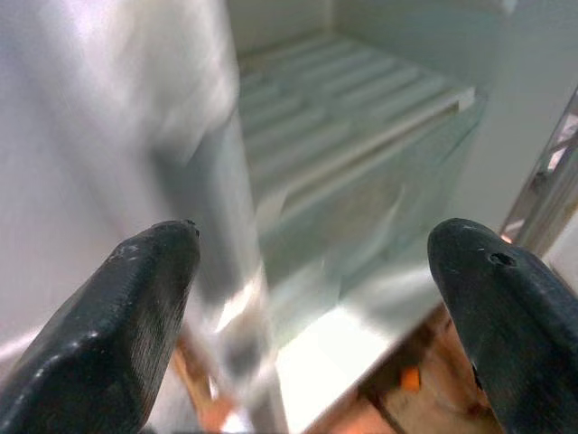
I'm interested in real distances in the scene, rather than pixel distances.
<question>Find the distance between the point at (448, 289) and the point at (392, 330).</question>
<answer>391 millimeters</answer>
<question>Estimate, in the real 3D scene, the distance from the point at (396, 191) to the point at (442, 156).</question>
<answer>86 millimeters</answer>
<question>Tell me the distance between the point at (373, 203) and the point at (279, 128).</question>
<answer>145 millimeters</answer>
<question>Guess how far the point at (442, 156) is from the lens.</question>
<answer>460 millimeters</answer>
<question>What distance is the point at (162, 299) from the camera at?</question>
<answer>74 millimeters</answer>
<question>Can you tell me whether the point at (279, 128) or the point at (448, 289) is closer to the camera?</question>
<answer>the point at (448, 289)</answer>
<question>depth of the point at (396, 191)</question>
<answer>429 millimeters</answer>
